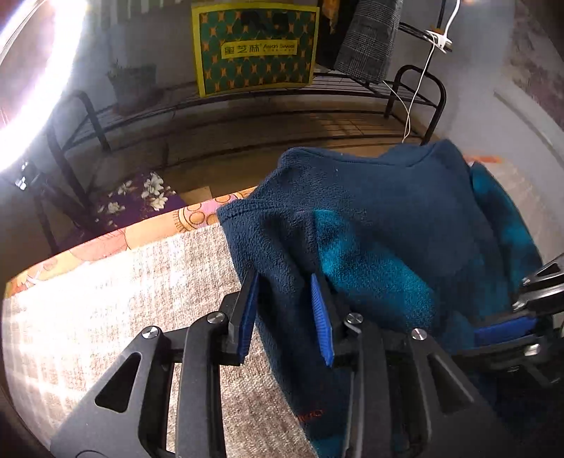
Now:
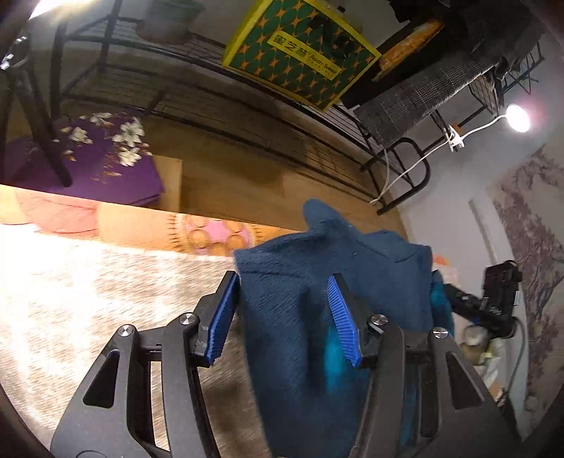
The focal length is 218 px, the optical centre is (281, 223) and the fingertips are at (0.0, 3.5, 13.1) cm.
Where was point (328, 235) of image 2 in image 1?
[294, 164]
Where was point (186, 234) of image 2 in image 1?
[186, 218]
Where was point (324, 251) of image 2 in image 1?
[298, 180]
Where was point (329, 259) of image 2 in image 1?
[307, 187]
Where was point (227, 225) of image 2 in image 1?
[219, 199]
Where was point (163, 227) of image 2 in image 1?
[170, 221]
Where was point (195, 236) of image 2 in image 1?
[194, 216]
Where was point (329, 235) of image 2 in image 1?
[296, 164]
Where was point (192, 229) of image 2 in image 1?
[191, 213]
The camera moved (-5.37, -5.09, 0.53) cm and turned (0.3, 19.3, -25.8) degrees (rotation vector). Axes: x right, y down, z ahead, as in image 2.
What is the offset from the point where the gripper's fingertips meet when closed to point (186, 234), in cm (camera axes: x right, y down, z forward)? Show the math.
Match in image 1: (186, 218)
Lens distortion: small
With the camera's turn undone = (186, 218) rotated by (-0.3, -19.3, 25.8) degrees = (98, 149)
Disparity in x = 98 - 186 = -88 px
Pixels from centre = 98 - 281 = -183 px
Depth = (focal length * move right - pixels from centre * move ahead) / disparity = (218 * (-5.37) - (-183) * 0.53) / (-88) = (-1170.66 - (-96.99)) / (-88) = -1073.67 / (-88) = 12.2 cm
Right of the camera ≈ -5.7 cm
Down from the camera ≈ 0.7 cm
From the fingertips = (right, down, depth) - fingertips = (-5.7, 0.7, 12.2) - (0.0, 3.5, 13.1) = (-5.7, -2.8, -0.9) cm
Between the fingers? no
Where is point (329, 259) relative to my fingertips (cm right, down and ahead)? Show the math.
Match in image 1: (307, 187)
Lens distortion: small
With the camera's turn undone = (307, 187) rotated by (-0.3, -19.3, 25.8) degrees = (248, 187)
Disparity in x = 248 - 329 = -81 px
Pixels from centre = 248 - 281 = -33 px
Depth = (focal length * move right - pixels from centre * move ahead) / disparity = (218 * (-5.37) - (-33) * 0.53) / (-81) = (-1170.66 - (-17.49)) / (-81) = -1153.17 / (-81) = 14.2 cm
Right of the camera = (x - centre x) * depth / focal length = (329 - 281) * 14.2 / 218 = 3.1 cm
Down from the camera = (y - centre y) * depth / focal length = (259 - 223) * 14.2 / 218 = 2.3 cm
From the fingertips = (right, down, depth) - fingertips = (3.1, 2.3, 14.2) - (0.0, 3.5, 13.1) = (3.1, -1.2, 1.1) cm
Between the fingers? maybe
